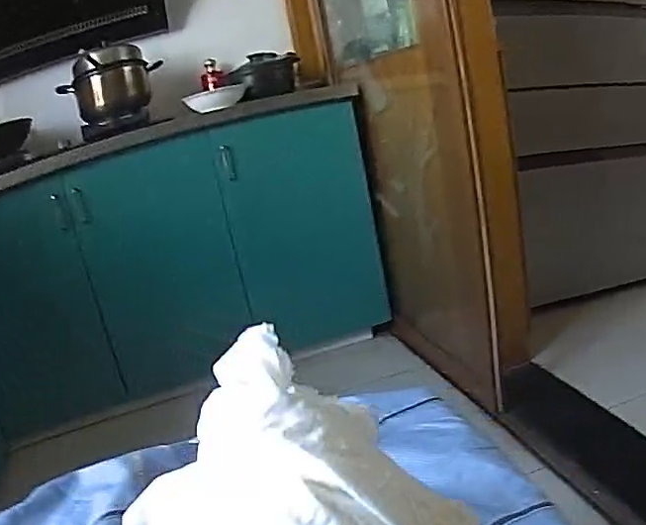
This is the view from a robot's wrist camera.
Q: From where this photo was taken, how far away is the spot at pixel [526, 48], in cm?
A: 165.7 cm
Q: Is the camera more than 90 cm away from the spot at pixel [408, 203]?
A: yep
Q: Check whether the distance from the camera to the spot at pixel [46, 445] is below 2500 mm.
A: yep
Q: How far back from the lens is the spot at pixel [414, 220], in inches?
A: 62.2 in
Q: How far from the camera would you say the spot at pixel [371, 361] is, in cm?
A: 175.0 cm
